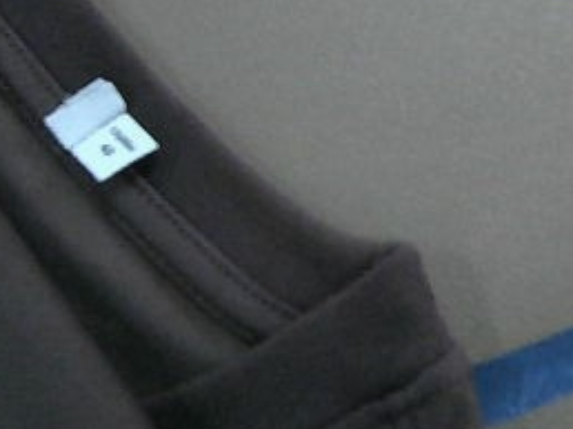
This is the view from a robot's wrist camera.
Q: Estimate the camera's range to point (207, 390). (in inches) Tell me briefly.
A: By my estimate, point (207, 390) is 6.9in from the camera.
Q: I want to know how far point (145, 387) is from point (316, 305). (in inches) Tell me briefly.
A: The distance separating point (145, 387) and point (316, 305) is roughly 1.3in.
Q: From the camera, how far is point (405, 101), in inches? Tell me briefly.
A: The distance between the lens and point (405, 101) is 7.2in.
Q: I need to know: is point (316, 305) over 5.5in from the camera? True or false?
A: True.
